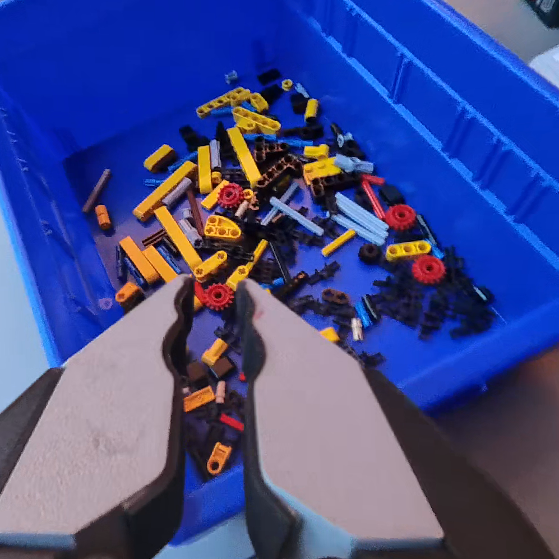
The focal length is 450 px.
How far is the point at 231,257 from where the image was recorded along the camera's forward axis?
0.906 feet

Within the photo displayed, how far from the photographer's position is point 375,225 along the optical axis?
11.19 inches

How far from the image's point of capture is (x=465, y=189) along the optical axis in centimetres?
24.7

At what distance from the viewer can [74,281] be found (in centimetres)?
20.6

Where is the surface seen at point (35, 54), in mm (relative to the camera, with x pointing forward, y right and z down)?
(274, -153, -137)

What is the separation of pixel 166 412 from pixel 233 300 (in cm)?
18.2

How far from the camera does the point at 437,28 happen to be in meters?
0.23

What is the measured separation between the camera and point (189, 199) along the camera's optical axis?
11.74 inches

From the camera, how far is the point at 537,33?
0.37 m

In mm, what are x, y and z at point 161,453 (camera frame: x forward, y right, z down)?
(71, -20, 30)

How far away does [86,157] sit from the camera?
1.077ft

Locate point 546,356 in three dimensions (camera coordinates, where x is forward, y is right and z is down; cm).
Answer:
(24.9, 13.2, 4.2)

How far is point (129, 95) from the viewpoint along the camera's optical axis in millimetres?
323
